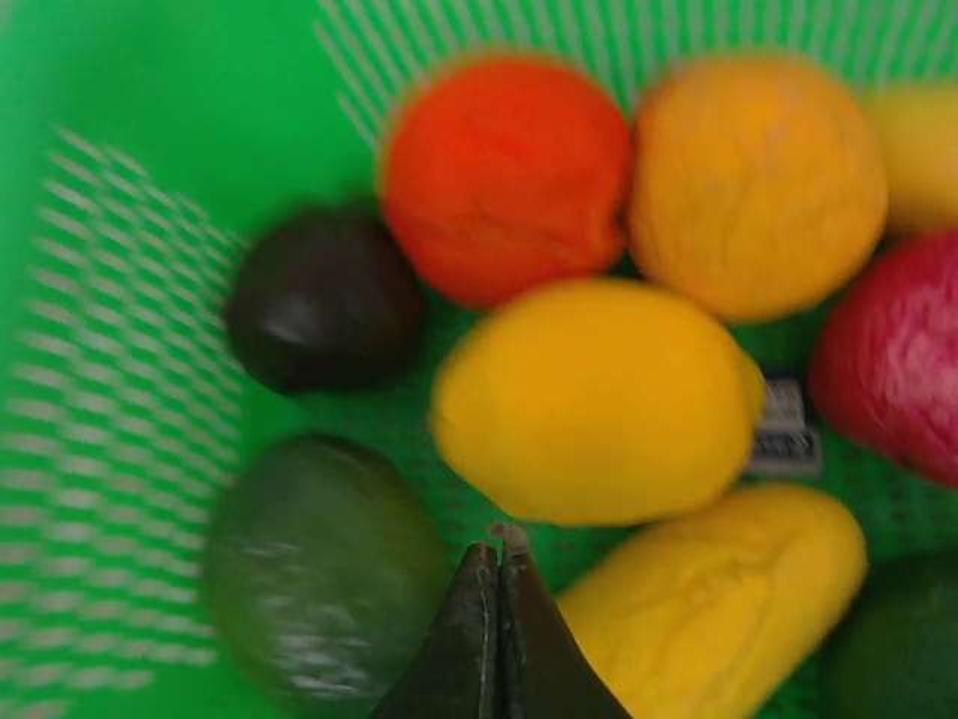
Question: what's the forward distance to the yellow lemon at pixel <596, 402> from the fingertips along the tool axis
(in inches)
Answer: 2.0

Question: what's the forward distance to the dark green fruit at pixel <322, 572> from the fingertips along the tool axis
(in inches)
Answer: 1.1

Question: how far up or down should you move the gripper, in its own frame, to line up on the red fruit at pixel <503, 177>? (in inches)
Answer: up: 1.9

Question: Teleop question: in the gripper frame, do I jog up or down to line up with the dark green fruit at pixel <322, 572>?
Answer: down

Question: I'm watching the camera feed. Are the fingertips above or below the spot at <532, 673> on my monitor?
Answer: above

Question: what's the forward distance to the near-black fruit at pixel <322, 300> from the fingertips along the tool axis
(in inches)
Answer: 3.0

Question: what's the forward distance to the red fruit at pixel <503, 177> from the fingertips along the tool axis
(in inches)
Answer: 3.3

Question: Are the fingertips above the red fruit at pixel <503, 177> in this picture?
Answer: no

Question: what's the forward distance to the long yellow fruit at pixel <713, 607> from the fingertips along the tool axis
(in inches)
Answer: 1.1

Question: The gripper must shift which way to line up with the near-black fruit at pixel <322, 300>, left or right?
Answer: left

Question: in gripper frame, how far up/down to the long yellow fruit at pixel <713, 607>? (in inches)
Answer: down: 1.6

